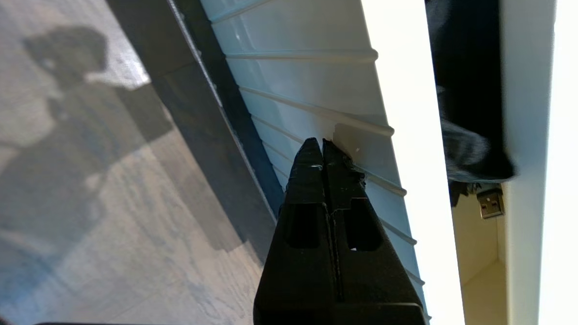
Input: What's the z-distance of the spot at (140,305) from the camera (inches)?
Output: 20.5
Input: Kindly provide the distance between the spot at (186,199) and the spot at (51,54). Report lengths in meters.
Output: 0.259
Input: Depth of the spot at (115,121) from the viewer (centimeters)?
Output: 43.2
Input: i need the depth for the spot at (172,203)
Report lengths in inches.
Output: 19.6
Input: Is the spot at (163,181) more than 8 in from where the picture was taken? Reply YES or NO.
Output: YES
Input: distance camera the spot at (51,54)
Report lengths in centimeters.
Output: 38.2
